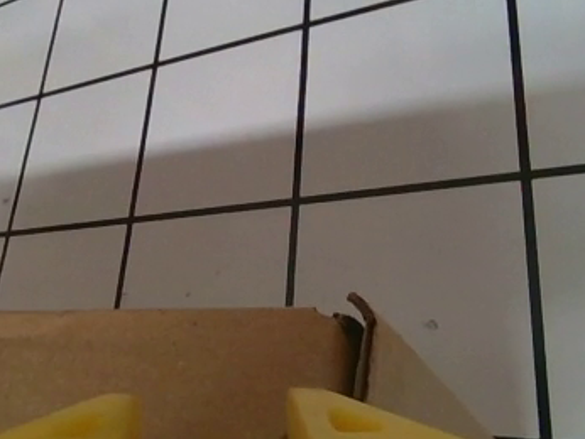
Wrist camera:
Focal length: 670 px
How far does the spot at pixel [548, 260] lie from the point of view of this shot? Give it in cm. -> ~26.2 cm
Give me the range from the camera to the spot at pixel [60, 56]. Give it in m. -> ~0.441 m
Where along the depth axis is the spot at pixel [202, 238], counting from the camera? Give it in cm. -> ~33.5 cm
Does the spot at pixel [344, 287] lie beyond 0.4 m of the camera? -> nope
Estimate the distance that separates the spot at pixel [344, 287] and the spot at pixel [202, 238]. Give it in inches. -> ~3.2 in
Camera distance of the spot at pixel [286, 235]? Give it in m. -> ~0.314 m
